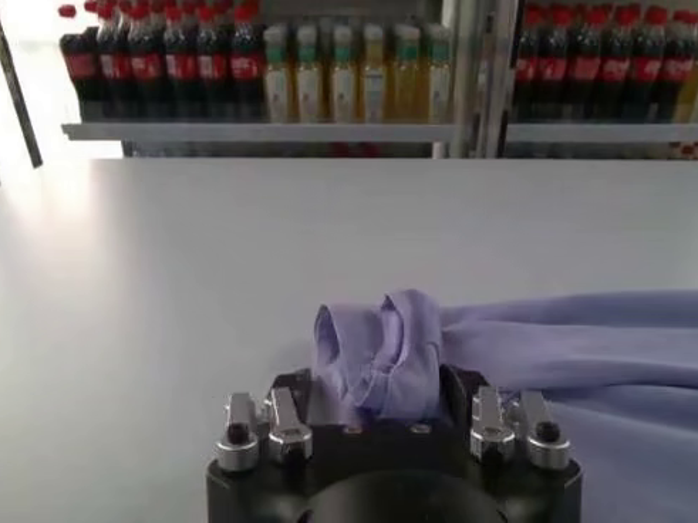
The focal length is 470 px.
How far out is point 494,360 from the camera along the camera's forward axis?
26.0 cm

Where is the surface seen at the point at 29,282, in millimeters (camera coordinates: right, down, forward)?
(-224, 15, 325)

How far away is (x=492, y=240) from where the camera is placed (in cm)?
39.2

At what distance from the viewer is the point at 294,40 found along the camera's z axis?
41.19 inches

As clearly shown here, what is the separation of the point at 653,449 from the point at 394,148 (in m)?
1.162

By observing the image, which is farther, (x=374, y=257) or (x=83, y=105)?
(x=83, y=105)

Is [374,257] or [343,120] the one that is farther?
[343,120]

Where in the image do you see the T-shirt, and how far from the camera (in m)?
(603, 356), 0.245 m

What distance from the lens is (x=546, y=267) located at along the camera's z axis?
35.1 cm

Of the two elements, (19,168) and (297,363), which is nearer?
(297,363)

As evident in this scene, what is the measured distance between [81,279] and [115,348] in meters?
0.093

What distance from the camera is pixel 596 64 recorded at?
1043 millimetres

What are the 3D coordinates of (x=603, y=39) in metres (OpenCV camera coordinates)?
(0.561, -0.489, 1.034)

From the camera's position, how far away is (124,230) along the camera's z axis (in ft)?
1.307

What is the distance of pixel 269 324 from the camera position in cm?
28.8

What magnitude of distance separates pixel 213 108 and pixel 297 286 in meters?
0.864

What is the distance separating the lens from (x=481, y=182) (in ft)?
1.666

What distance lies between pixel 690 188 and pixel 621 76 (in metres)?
0.687
